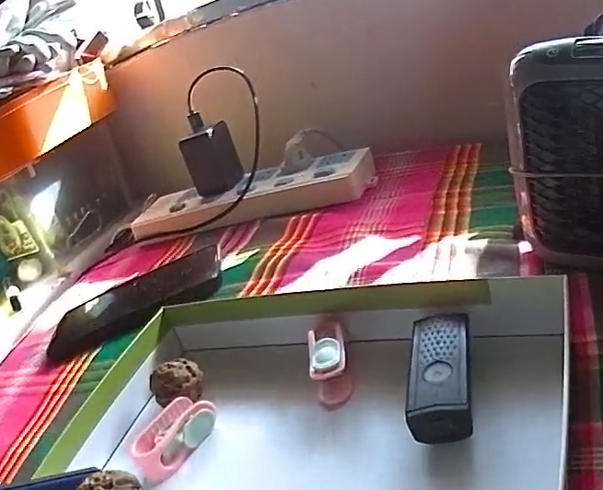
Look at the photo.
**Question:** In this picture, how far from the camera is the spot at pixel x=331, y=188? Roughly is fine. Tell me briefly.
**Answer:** Depth: 20 in.

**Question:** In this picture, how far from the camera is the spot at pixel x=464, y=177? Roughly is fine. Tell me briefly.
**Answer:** Depth: 19 in.

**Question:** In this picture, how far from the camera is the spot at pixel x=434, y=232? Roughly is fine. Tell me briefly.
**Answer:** Depth: 16 in.

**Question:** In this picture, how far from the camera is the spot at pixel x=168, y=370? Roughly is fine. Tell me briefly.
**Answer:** Depth: 12 in.

